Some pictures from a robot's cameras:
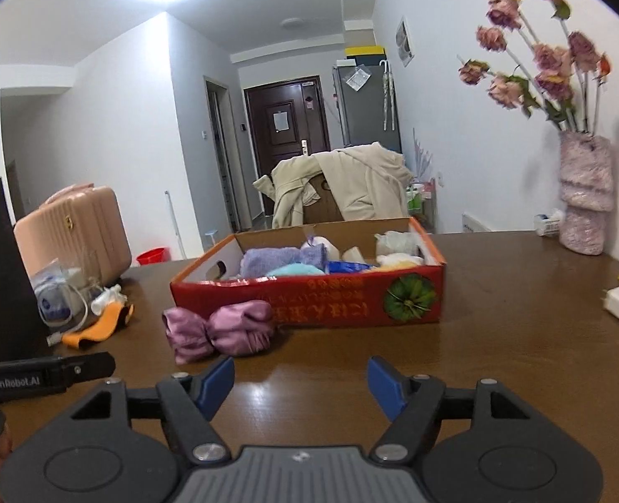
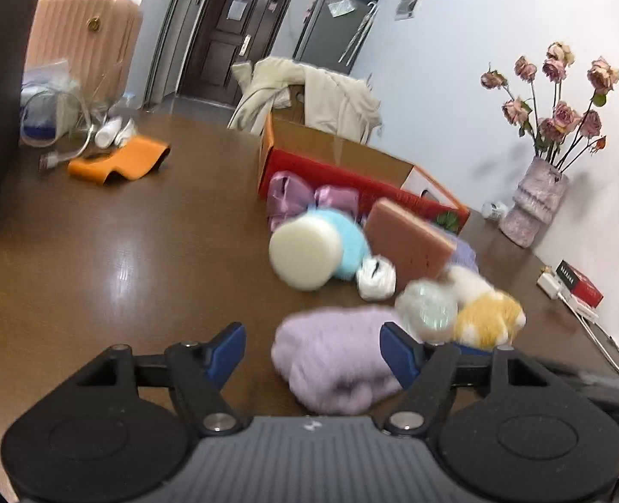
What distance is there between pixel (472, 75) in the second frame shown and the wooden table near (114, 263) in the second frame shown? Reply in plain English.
As the crow flies, pixel (472, 75) in the second frame shown to the wooden table near (114, 263) in the second frame shown is 4.9 feet.

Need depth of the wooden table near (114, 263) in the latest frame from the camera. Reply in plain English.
From where the picture was taken, the wooden table near (114, 263) in the latest frame is about 0.7 feet away.

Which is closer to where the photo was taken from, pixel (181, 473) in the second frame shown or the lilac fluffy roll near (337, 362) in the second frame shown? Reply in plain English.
When pixel (181, 473) in the second frame shown and the lilac fluffy roll near (337, 362) in the second frame shown are compared by distance to the camera, the closer is pixel (181, 473) in the second frame shown.

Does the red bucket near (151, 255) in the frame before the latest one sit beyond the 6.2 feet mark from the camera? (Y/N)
Y.

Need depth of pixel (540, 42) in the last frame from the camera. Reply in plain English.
The distance from the camera to pixel (540, 42) in the last frame is 2.4 feet.

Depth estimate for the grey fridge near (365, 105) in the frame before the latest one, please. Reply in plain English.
Along the camera's viewing axis, the grey fridge near (365, 105) in the frame before the latest one is 9.1 feet out.

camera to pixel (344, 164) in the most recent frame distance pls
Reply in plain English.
Measured from the camera, pixel (344, 164) in the most recent frame is 2.1 feet away.

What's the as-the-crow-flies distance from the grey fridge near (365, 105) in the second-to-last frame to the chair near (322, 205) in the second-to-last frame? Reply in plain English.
The distance separating the grey fridge near (365, 105) in the second-to-last frame and the chair near (322, 205) in the second-to-last frame is roughly 6.9 feet.

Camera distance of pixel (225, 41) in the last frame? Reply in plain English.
Pixel (225, 41) in the last frame is at a depth of 12.3 feet.

